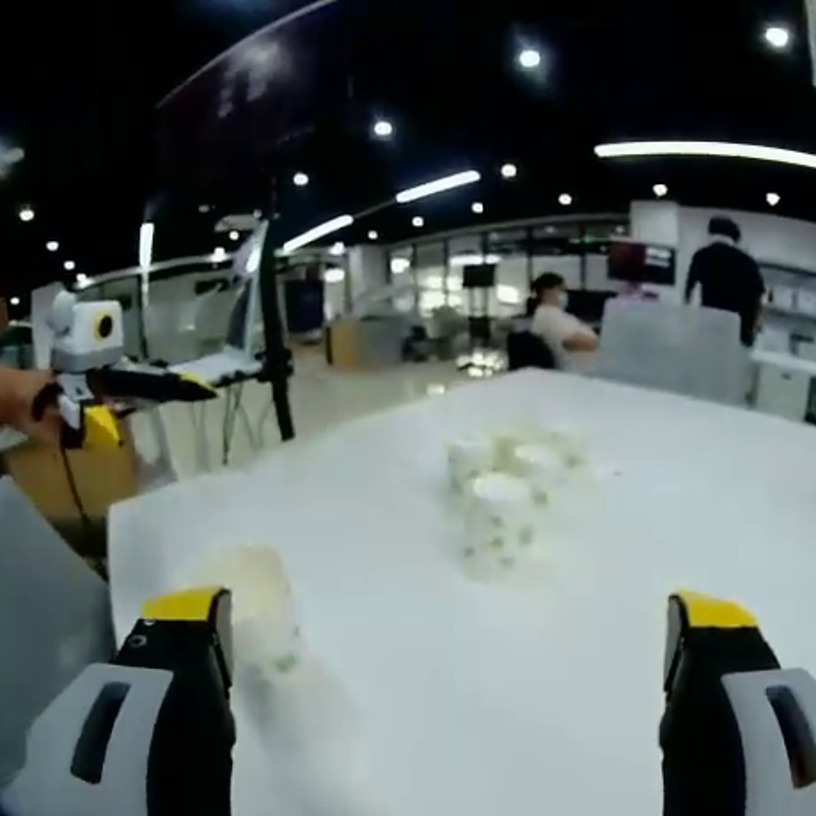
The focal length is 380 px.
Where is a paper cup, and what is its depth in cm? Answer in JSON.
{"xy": [502, 513], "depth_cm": 28.7}
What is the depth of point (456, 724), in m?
0.179
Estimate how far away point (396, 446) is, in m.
0.617
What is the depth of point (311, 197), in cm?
431.0
